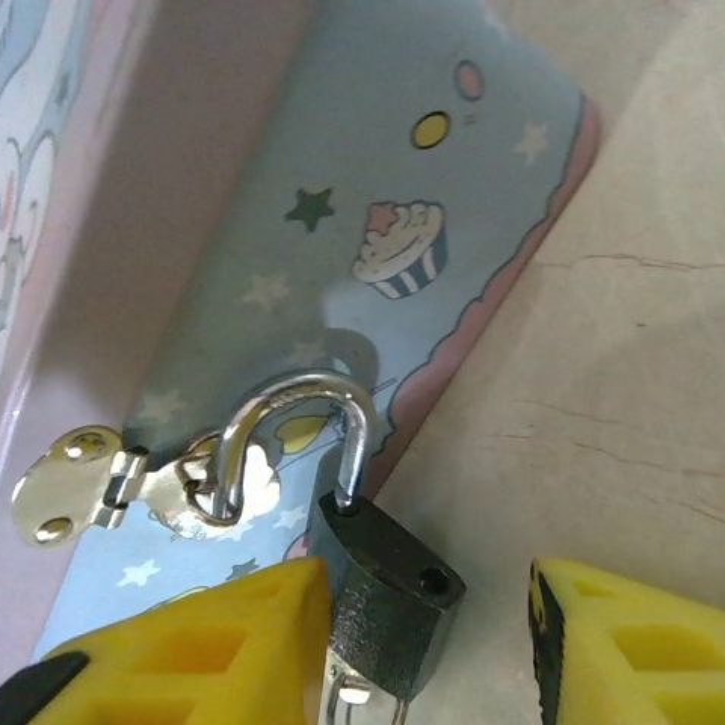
Q: If the arm must grab whichever item is horizontally nearer the left edge of the image, which does it take, the blue pouch seen at (394, 166) or the hasp seen at (86, 491)?
A: the hasp
Q: Trading the positions of the blue pouch seen at (394, 166) and the hasp seen at (86, 491), which of them, the hasp seen at (86, 491) or the blue pouch seen at (394, 166), moves to the right?
A: the hasp
Q: If pixels are streamed from the bottom row upward, does the blue pouch seen at (394, 166) arrive before the padlock seen at (387, 592)?
A: no
